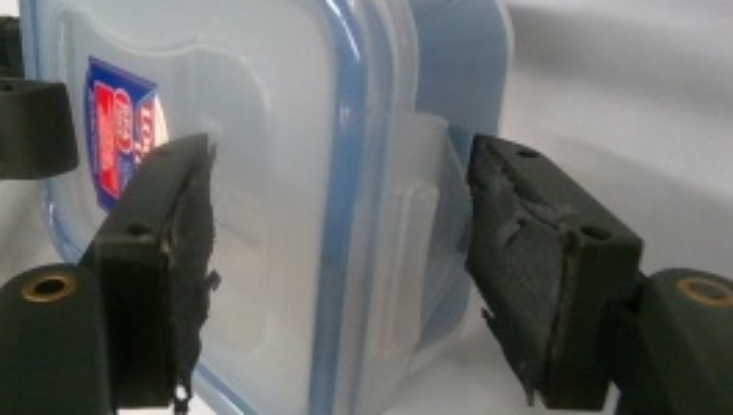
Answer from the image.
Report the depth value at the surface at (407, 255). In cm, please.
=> Approximately 8.3 centimeters.
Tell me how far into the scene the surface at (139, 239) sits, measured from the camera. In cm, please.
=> Approximately 6.5 centimeters.
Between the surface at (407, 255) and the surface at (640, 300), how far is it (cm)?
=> Approximately 2.7 centimeters.
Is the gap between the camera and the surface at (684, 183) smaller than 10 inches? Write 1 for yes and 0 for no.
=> 1
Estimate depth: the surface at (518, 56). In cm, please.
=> Approximately 15.1 centimeters.
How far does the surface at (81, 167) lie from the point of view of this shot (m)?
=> Approximately 0.148 meters.
